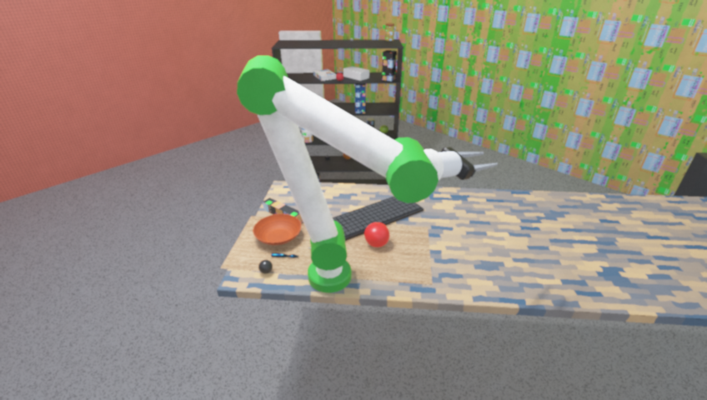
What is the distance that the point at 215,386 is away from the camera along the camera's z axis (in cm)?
180.6

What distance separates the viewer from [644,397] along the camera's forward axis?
5.720ft

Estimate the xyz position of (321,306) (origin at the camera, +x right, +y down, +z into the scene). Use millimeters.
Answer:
(-186, 615, 2211)

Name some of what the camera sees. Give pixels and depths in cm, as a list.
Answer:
- keyboard [375,213]: 139.6 cm
- bowl [277,229]: 134.1 cm

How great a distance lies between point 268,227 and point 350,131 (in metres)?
0.683

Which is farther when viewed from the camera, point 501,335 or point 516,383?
point 501,335

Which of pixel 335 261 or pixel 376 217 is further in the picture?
pixel 376 217

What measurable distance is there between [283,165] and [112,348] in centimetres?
175.7

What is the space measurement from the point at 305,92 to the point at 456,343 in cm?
167.4

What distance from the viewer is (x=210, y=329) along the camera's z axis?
207.9cm

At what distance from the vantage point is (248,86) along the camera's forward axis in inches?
30.16

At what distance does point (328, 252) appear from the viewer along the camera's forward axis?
1021 mm

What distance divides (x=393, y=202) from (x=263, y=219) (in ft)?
1.604

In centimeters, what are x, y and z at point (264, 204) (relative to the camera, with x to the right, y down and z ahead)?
(-33.2, 1.7, 142.8)

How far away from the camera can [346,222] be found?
4.427 feet

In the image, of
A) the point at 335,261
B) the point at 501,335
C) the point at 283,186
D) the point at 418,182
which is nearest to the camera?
the point at 418,182

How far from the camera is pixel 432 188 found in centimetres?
76.4

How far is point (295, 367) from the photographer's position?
6.189 feet
